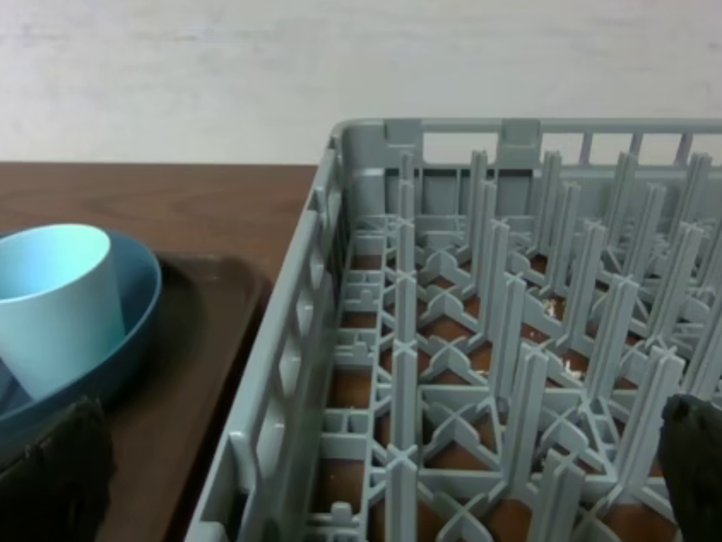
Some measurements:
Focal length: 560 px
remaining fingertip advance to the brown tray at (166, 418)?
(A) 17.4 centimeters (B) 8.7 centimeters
(A) 17.4 centimeters
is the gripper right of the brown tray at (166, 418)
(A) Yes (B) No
(A) Yes
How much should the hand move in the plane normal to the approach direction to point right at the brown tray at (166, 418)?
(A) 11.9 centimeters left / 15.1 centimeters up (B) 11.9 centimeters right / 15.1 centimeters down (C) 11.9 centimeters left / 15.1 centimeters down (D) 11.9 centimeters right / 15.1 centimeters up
(C) 11.9 centimeters left / 15.1 centimeters down
